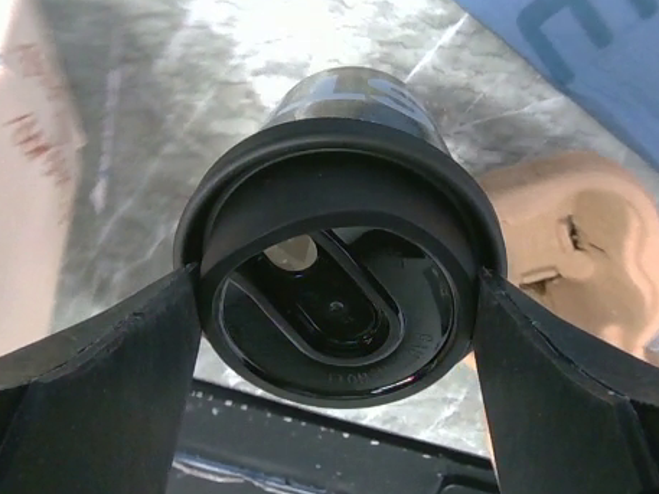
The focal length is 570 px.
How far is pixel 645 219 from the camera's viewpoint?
235mm

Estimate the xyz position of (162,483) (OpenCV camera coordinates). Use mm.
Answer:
(-35, 50, 124)

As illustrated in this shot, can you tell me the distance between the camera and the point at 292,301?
5.82 inches

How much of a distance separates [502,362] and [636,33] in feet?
0.72

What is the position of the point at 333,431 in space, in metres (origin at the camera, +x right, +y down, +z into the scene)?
(0.003, 0.127, 0.399)

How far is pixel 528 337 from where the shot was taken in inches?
3.87

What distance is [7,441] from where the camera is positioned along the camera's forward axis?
0.230ft

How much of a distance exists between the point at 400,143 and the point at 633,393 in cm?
7.7

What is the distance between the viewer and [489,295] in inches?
5.00

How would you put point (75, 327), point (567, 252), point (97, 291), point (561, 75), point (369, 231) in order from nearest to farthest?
point (75, 327), point (369, 231), point (561, 75), point (567, 252), point (97, 291)

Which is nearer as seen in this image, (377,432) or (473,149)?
(473,149)

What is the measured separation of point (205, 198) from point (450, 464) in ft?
1.08

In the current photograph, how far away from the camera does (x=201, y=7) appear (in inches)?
10.95

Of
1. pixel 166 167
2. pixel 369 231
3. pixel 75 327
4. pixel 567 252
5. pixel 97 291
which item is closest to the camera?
pixel 75 327

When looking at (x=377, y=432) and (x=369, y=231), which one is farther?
(x=377, y=432)

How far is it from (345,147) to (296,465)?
1.115 ft

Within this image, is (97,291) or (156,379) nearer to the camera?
(156,379)

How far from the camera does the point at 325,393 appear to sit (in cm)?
16.1

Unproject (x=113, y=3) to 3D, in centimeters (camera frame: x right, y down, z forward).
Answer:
(-10.9, -12.3, 28.2)

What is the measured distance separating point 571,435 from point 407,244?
6.4 cm

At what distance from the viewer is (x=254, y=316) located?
0.489 feet

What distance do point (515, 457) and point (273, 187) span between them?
7.6 cm

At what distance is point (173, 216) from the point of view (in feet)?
1.10
